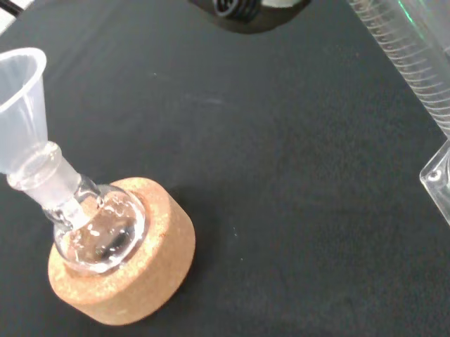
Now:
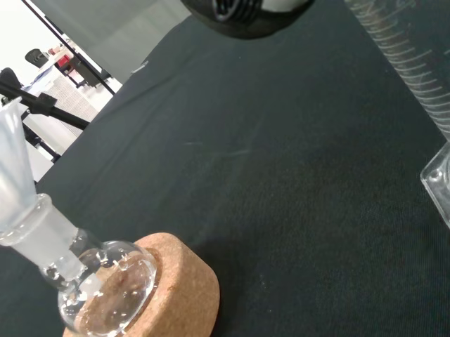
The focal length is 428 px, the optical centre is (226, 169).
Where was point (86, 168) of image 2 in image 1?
hidden
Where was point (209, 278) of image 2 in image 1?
[188, 224]
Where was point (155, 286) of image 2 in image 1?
[145, 230]
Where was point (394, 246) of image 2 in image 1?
[351, 223]
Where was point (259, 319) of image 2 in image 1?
[233, 265]
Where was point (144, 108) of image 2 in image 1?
[93, 12]
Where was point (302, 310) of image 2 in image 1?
[271, 263]
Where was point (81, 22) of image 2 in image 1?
out of view
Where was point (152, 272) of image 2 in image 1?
[139, 216]
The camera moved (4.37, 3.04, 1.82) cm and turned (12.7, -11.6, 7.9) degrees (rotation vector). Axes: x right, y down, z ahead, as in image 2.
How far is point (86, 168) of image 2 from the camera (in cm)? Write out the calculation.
In image 1: hidden, so can't triangulate
Depth by eye ≈ 56.4 cm
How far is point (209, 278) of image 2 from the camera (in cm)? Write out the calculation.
In image 1: (188, 224)
Lens distortion: small
Without the rotation = (188, 224) rotated by (-12.7, 11.6, -7.9) degrees = (291, 324)
Parallax in x = 291 − 209 = 82 px
Pixels from centre = 291 − 226 = 65 px
Depth = (focal length × move right − pixels from centre × move ahead) ÷ parallax = (428 × 4.37 − 65 × 1.82) ÷ 82 = (1870.36 − 118.3) ÷ 82 = 1752.06 ÷ 82 = 21.4 cm
